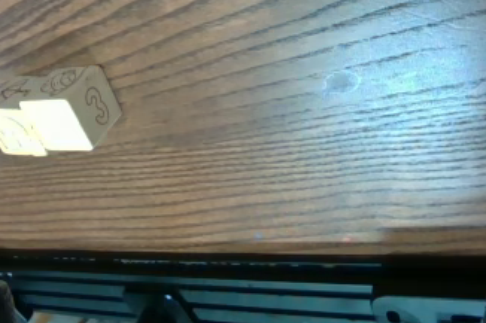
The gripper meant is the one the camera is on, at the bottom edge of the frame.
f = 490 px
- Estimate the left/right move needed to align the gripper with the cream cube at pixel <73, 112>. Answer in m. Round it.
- left 0.08 metres
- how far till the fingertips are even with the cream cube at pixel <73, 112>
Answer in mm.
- 130 millimetres
